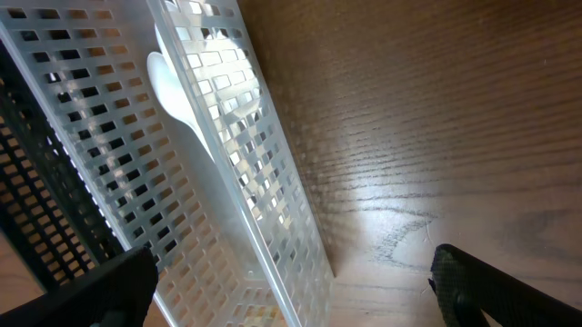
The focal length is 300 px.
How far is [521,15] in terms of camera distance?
0.504 ft

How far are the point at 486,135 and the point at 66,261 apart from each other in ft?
1.369

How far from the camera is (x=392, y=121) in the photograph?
199 millimetres

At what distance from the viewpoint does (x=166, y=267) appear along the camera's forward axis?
24.0 centimetres

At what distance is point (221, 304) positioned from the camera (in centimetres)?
28.6

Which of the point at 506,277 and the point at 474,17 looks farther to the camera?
the point at 474,17

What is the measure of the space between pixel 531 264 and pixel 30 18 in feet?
1.213

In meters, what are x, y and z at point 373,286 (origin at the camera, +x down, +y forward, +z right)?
(0.111, 0.261, 0.075)

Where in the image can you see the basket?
(210, 173)

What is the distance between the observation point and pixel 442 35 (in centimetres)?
17.0

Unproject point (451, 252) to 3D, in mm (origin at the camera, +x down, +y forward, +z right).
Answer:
(26, 85, 47)

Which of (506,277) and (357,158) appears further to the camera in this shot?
(357,158)

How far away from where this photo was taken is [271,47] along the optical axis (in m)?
0.209

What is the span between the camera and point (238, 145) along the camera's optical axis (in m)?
0.166

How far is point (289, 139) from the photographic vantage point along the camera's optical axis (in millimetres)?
233

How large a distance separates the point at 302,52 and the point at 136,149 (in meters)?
0.149

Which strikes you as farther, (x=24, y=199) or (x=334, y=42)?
(x=24, y=199)

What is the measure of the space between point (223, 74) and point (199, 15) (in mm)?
33
